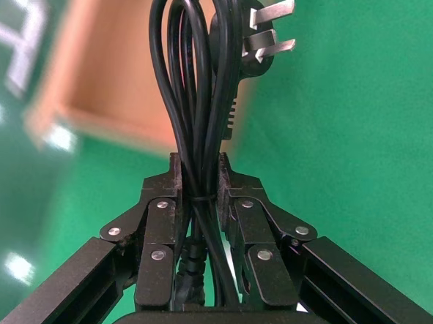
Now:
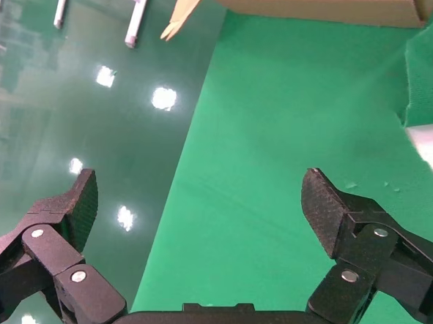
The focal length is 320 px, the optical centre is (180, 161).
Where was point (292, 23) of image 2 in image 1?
[131, 147]
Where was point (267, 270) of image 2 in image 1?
out of view
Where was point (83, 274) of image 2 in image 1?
on the gripper
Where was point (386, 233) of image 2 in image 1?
on the gripper
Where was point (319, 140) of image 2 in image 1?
hidden
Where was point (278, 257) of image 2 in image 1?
out of view
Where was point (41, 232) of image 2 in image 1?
on the gripper
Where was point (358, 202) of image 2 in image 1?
on the gripper
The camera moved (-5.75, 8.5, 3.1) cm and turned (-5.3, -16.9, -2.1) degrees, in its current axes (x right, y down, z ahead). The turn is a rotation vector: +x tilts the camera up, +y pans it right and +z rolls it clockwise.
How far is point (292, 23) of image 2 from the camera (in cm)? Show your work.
In image 1: (131, 147)
Lens distortion: small
Without the rotation = (131, 147) rotated by (5.3, 16.9, 2.1) degrees = (227, 117)
Disparity in y = 117 − 23 = 94 px
Pixels from centre = 117 − 161 = -44 px
Depth = (focal length × move down − pixels from centre × move ahead) ÷ disparity = (320 × 8.5 − (-44) × 3.1) ÷ 94 = (2720 − (-136.4)) ÷ 94 = 2856.4 ÷ 94 = 30.4 cm
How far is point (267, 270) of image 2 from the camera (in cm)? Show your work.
In image 1: out of view, so can't triangulate
Depth ≈ 31.5 cm
